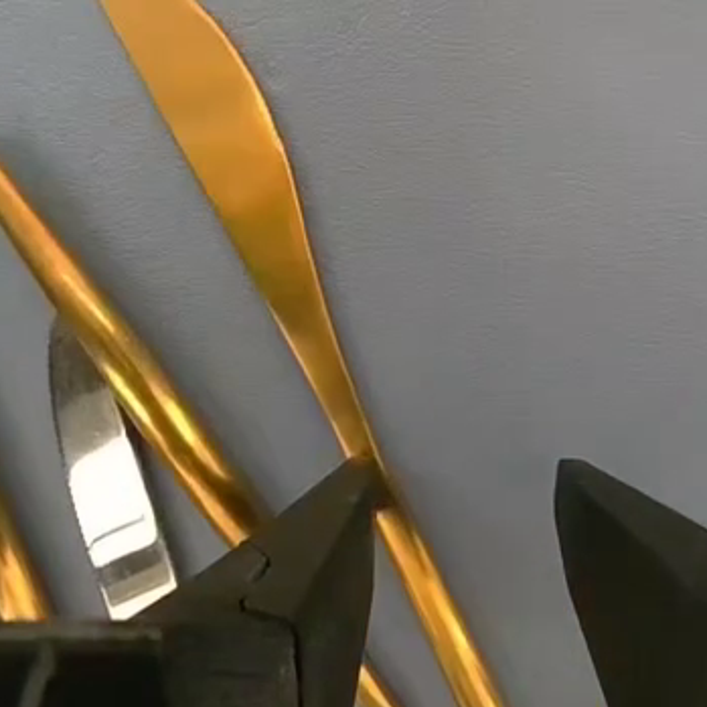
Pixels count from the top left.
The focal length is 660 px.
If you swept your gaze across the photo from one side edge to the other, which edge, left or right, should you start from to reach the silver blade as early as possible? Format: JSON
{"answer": "left"}
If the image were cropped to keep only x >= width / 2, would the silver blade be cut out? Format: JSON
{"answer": "yes"}
